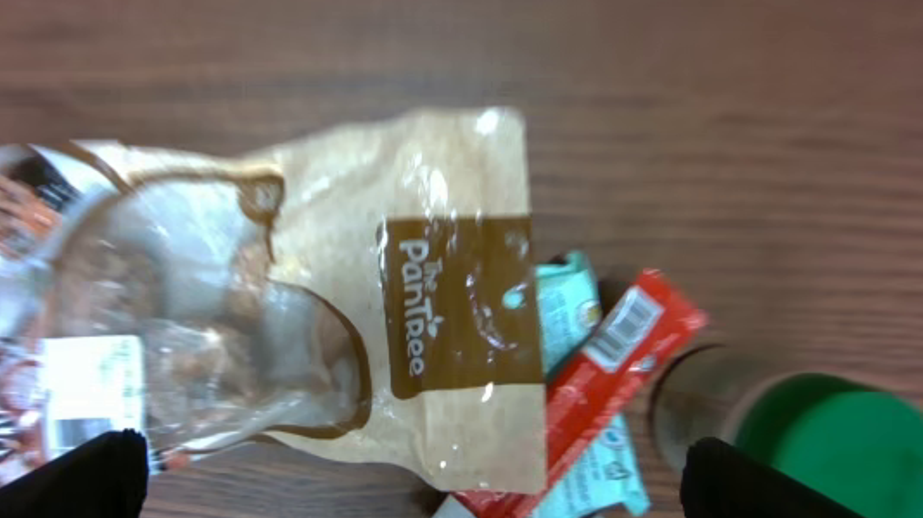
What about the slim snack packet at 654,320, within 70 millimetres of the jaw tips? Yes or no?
No.
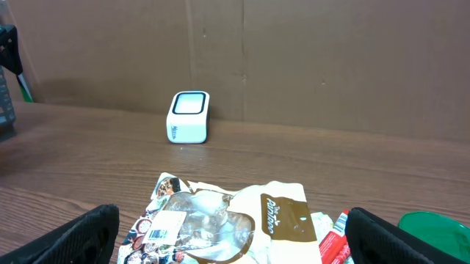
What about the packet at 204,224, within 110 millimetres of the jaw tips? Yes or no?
No.
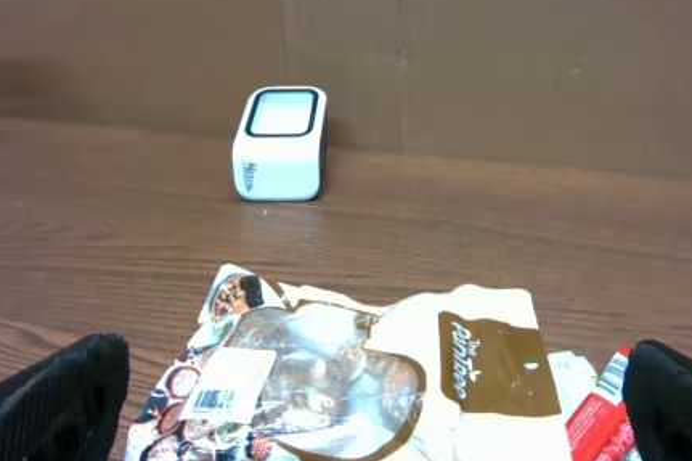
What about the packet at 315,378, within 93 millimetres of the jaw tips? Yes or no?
No.
